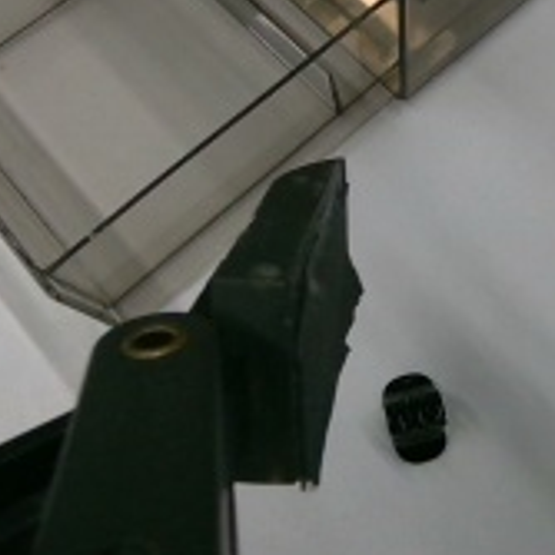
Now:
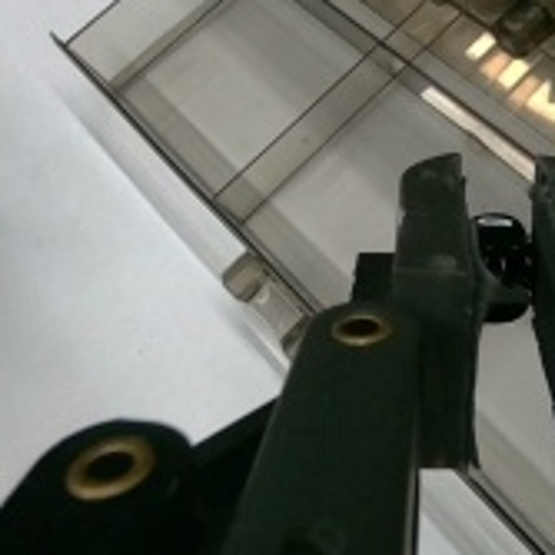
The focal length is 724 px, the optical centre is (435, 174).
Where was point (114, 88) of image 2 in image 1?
out of view
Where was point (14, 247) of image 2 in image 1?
out of view
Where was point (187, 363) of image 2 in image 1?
out of view
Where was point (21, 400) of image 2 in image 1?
out of view
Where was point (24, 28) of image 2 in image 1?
out of view
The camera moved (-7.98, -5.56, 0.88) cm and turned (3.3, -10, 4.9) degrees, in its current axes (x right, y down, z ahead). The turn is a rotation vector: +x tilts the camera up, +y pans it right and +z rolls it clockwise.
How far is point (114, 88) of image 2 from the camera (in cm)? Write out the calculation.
Same point in image 1: out of view, so can't triangulate
Estimated depth ≈ 24.1 cm
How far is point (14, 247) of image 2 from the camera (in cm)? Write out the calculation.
Same point in image 1: out of view, so can't triangulate
Estimated depth ≈ 21.9 cm
